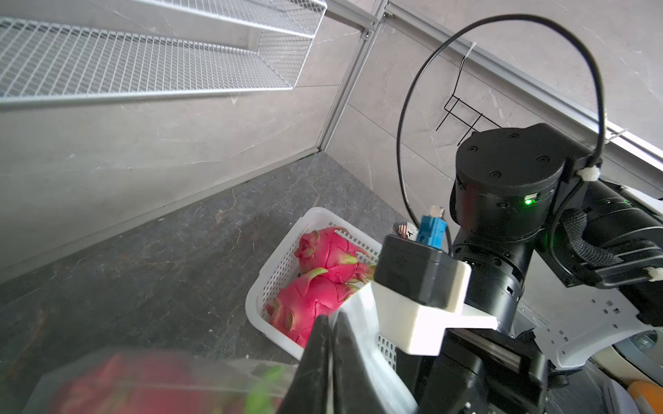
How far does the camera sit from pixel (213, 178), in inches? 22 in.
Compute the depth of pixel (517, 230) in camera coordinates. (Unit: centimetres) 17 cm.
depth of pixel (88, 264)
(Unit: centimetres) 36 cm.
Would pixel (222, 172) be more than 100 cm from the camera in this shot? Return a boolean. False
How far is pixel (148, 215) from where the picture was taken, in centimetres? 45 cm.
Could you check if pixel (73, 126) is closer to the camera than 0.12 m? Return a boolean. False
